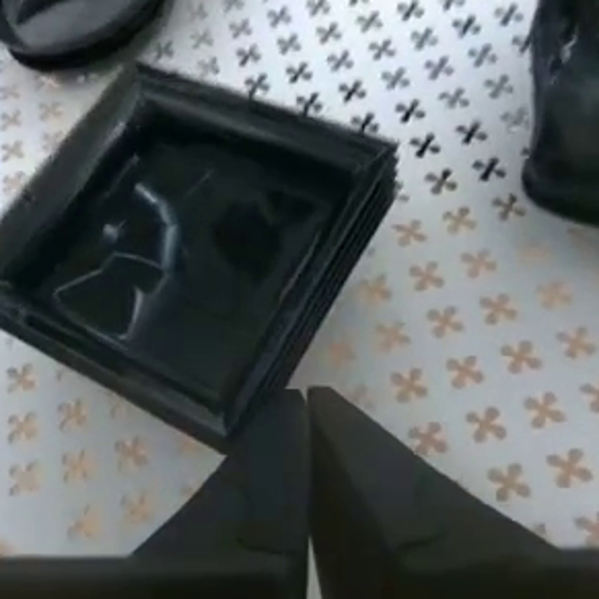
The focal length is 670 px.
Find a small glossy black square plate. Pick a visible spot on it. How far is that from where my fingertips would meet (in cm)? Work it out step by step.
Where the fingertips would meet: at (308, 417), depth ≈ 10.9 cm
Small glossy black square plate: at (159, 266), depth ≈ 12.5 cm
Ahead = object depth - fingertip depth = 12.5 - 10.9 = 1.6 cm
Right of the fingertips ≈ -2.6 cm
Down from the fingertips ≈ -2.5 cm
Distance = √(ahead² + right² + down²) = √(1.6² + (-2.6)² + (-2.5)²) = 3.9 cm
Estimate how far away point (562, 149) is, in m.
0.13
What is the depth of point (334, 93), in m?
0.17
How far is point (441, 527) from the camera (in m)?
0.06
